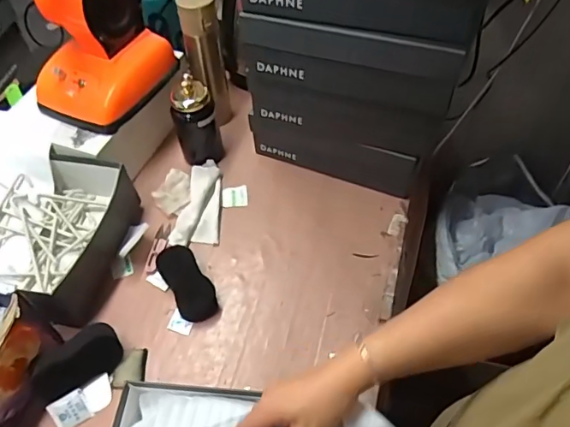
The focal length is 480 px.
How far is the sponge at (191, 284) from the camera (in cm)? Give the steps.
Endpoints: (169, 246), (207, 319)
True size ~ 13.0 cm
Size in the image = sqrt((207 - 169)**2 + (319 - 246)**2) = 82 px
Distance = focal length * true size / size in the image = 480 * 13.0 / 82 = 76.1 cm
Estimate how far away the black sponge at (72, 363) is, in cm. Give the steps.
Endpoints: (31, 384), (119, 340)
True size ~ 14.0 cm
Size in the image = sqrt((119 - 31)**2 + (384 - 340)**2) = 98 px
Distance = focal length * true size / size in the image = 480 * 14.0 / 98 = 68.6 cm
